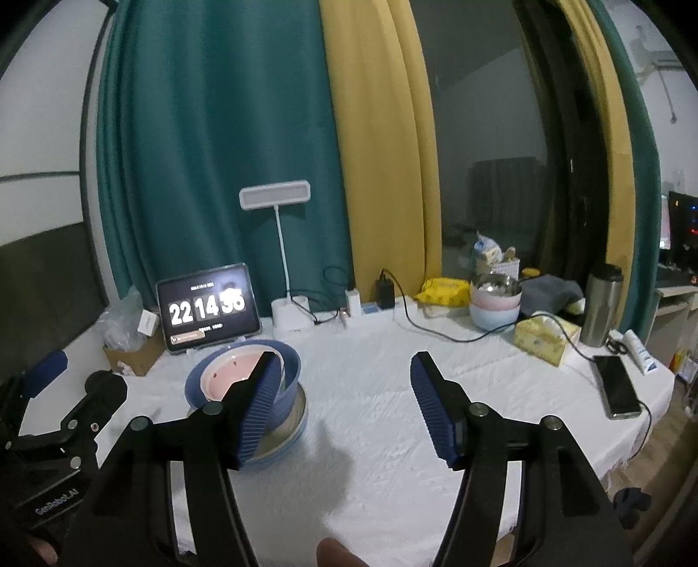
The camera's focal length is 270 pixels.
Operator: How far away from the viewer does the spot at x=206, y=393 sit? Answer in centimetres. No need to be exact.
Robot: 29cm.
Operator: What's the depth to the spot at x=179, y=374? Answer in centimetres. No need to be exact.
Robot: 47cm.
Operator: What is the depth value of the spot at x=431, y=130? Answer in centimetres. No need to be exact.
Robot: 53cm.
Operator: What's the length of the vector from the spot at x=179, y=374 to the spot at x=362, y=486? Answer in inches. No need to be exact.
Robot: 17in.
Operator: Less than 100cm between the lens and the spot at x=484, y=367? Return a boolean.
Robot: True
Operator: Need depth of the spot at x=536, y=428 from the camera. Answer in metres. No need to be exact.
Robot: 0.06m.
